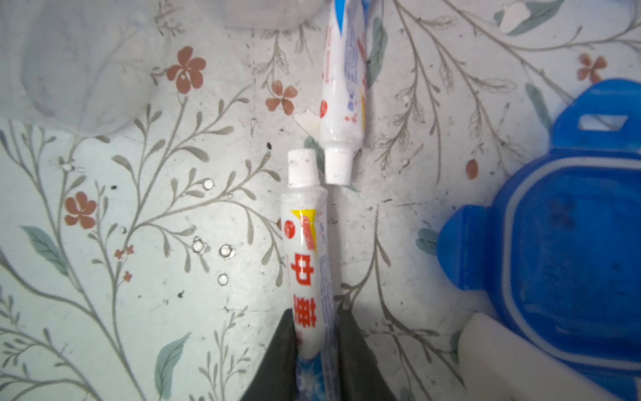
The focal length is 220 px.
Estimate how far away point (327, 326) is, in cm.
8.3
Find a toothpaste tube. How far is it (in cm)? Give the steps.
Position in the image: (321, 380)
Endpoints: (289, 277), (329, 274)
Apparent size = √((329 - 289)² + (277 - 274)²) = 40 px
Actual size ≈ 1.6 cm
Depth = focal length × actual size / apparent size = 220 × 1.6 / 40 = 8.8 cm
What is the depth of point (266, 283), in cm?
10.1
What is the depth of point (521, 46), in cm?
10.3
